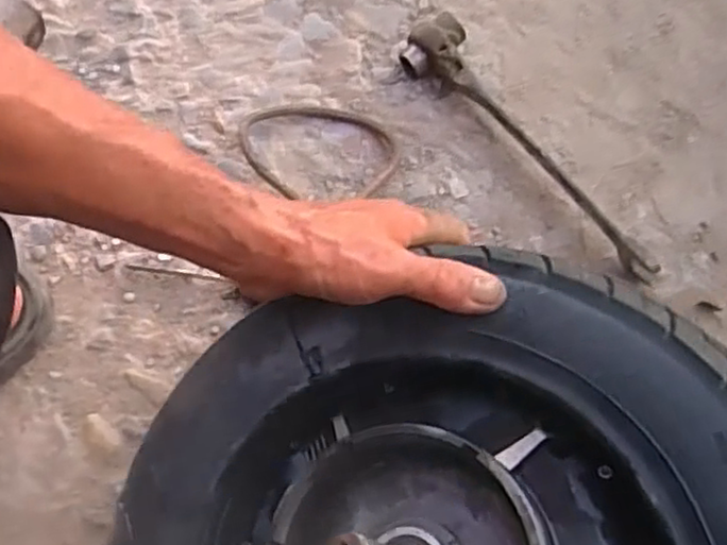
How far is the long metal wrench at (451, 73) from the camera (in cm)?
60.3
